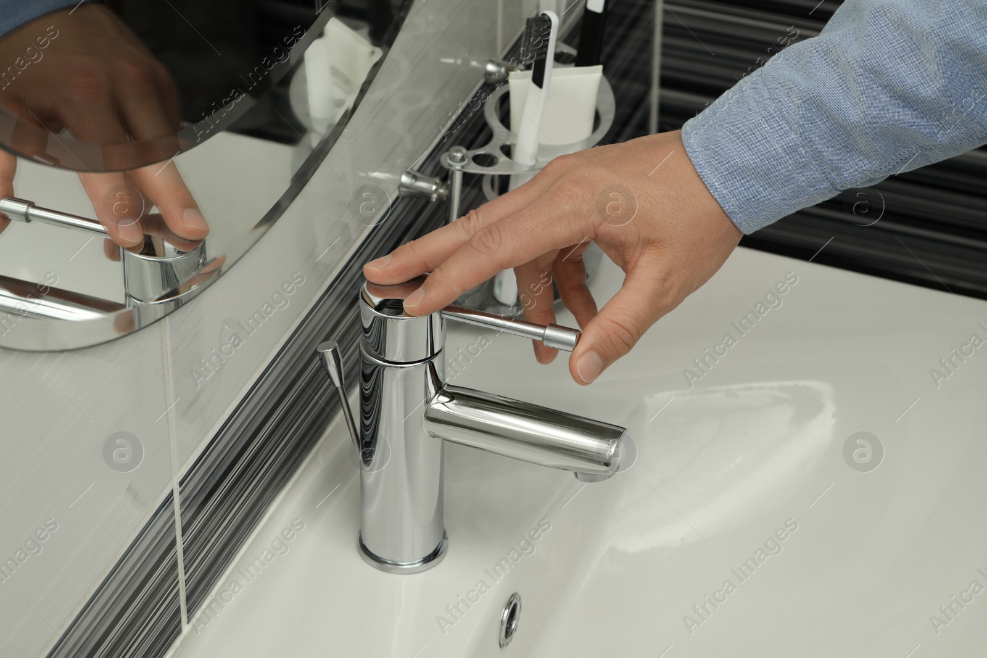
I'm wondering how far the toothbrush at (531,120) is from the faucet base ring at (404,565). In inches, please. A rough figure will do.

12

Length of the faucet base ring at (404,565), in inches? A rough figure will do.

2

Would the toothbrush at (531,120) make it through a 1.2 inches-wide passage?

yes

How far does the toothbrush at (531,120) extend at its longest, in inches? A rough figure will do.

7

